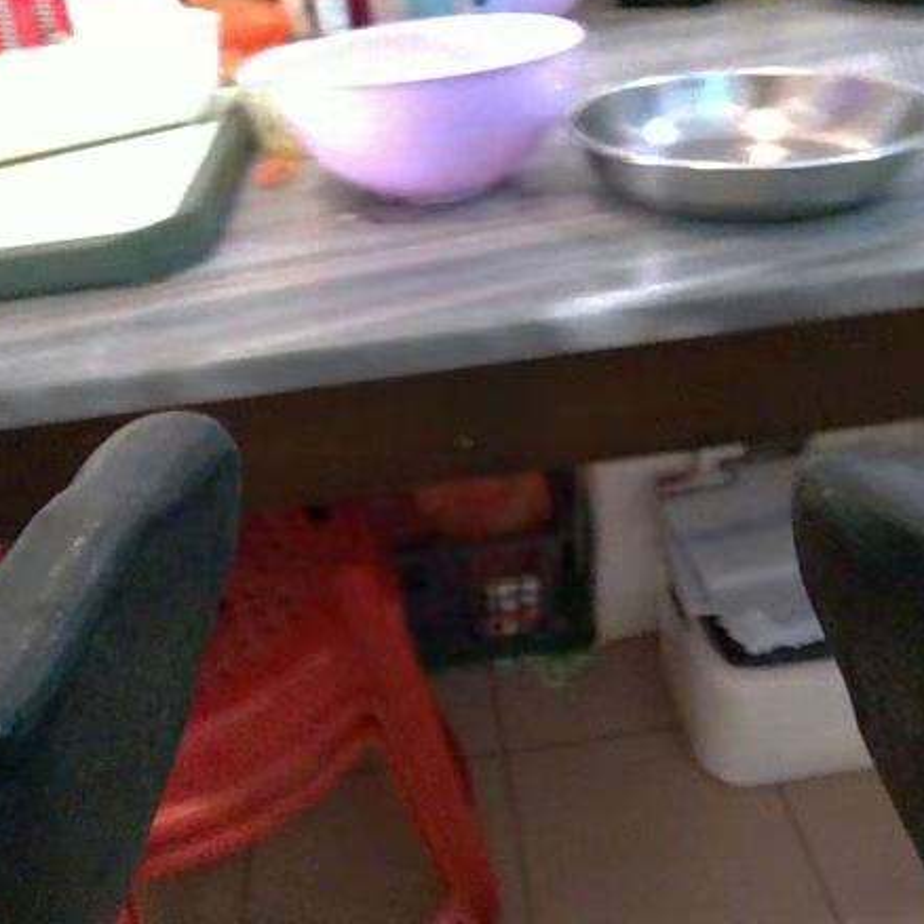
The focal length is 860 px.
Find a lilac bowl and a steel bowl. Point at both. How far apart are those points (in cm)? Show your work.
Lilac bowl: pixel (422, 110), depth ≈ 33.9 cm
Steel bowl: pixel (741, 144), depth ≈ 40.7 cm
Offset across the image ≈ 14.8 cm
Depth offset = 40.7 - 33.9 = 6.8 cm
Distance = √(offset across the image² + depth offset²) = √(14.8² + 6.8²) = 16.3 cm
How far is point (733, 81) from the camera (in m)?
0.417
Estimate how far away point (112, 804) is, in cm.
6.9
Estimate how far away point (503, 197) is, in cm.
39.1
